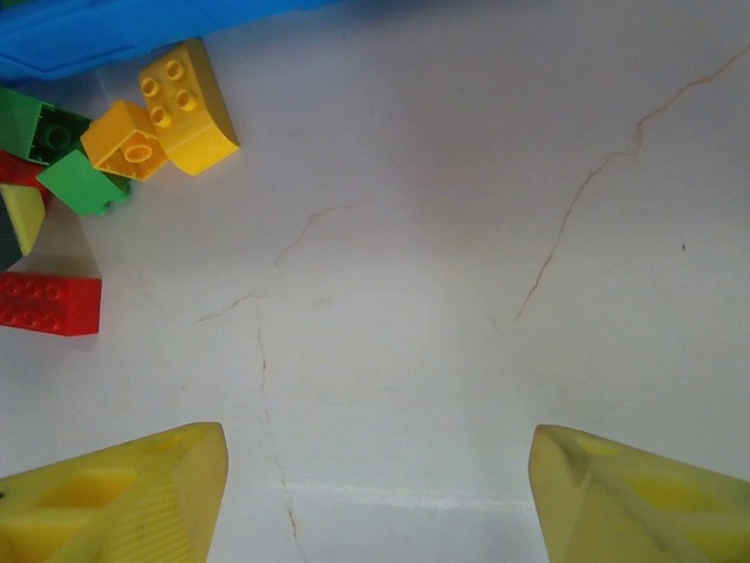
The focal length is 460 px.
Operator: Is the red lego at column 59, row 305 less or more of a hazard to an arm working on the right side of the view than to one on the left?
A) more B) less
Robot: B
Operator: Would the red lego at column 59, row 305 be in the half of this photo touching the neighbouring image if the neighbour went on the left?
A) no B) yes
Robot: B
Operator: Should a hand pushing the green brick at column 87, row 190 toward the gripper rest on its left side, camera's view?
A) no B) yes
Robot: B
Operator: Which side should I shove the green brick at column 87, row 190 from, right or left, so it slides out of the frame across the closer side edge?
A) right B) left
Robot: A
